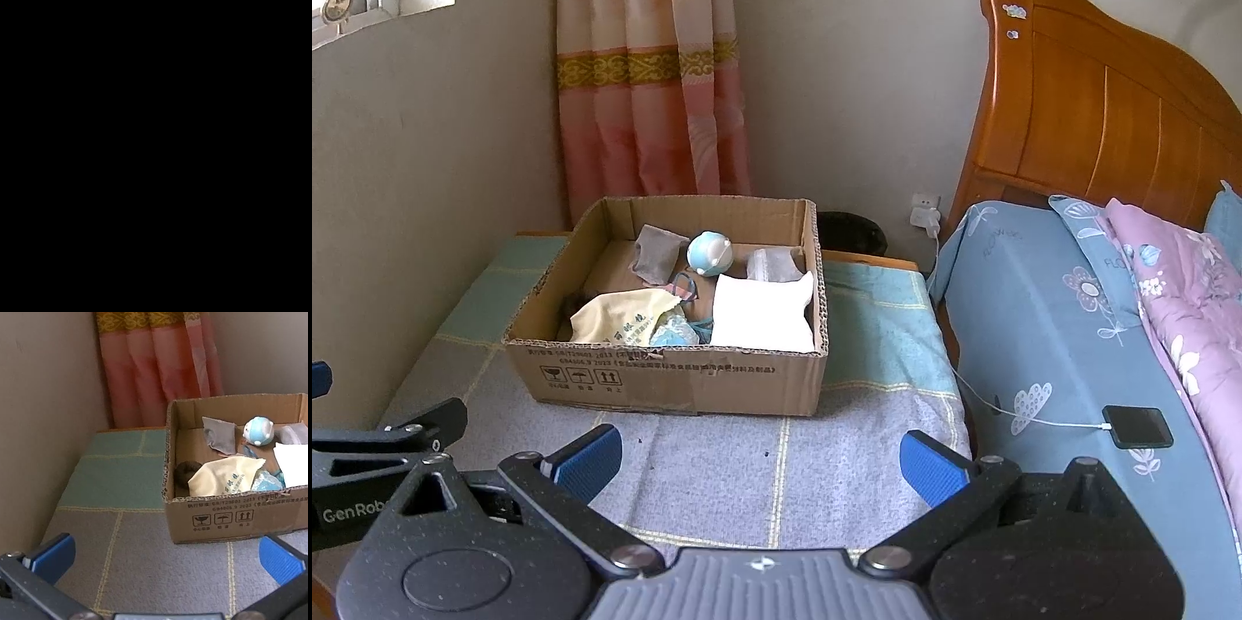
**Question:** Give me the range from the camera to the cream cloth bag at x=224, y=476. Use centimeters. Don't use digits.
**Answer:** Thirty-eight centimetres

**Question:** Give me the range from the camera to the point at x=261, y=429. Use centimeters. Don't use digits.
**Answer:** Forty-two centimetres

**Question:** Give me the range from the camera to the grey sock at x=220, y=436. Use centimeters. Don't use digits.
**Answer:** Forty-five centimetres

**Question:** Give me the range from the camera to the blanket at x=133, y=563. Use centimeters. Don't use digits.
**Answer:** Thirty-three centimetres

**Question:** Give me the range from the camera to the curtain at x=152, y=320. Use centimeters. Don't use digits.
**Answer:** Sixty-seven centimetres

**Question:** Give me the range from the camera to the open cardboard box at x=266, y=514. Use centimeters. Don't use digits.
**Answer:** Thirty centimetres

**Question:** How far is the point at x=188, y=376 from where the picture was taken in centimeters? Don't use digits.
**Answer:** Seventy-eight centimetres

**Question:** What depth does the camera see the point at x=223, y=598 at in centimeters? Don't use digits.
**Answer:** Twenty-eight centimetres

